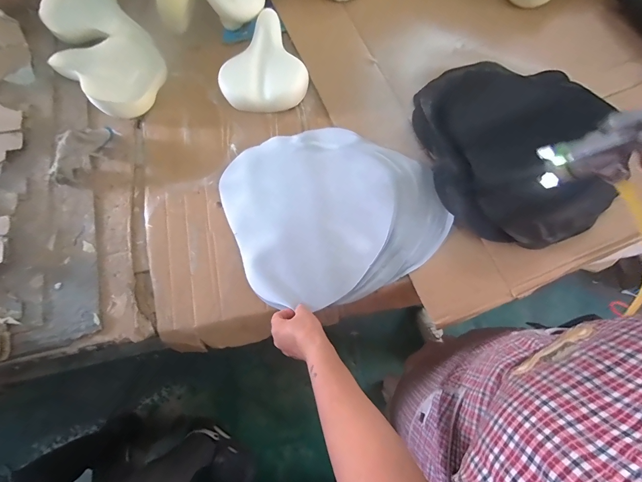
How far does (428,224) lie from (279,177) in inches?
11.83

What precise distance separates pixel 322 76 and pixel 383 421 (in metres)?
0.684

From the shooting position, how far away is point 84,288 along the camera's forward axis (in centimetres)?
61.2

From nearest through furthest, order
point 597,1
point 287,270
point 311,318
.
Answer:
1. point 311,318
2. point 287,270
3. point 597,1

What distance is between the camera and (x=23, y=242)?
0.619 meters

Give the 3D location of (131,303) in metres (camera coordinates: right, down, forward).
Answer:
(-0.362, 0.118, 0.606)

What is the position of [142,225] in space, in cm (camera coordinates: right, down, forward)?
(-36.4, -3.2, 65.0)

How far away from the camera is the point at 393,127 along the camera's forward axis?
689 millimetres

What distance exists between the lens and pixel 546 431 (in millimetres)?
217

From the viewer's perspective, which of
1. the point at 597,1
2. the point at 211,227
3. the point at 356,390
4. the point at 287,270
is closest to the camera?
the point at 356,390

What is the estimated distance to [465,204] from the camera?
56.0 cm

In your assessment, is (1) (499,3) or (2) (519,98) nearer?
(2) (519,98)

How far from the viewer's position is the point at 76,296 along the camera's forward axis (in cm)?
60.9

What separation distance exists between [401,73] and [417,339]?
936 mm

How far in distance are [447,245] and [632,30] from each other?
0.652 meters

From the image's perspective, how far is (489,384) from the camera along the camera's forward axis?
0.379 m

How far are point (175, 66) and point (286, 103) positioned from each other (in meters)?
0.305

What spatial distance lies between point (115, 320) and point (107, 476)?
2.685 ft

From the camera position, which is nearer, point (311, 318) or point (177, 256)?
point (311, 318)

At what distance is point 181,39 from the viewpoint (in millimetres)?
756

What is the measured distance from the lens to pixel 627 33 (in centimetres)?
70.1

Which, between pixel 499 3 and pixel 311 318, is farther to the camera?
pixel 499 3

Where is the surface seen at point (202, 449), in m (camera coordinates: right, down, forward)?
(-0.390, 0.687, 1.048)
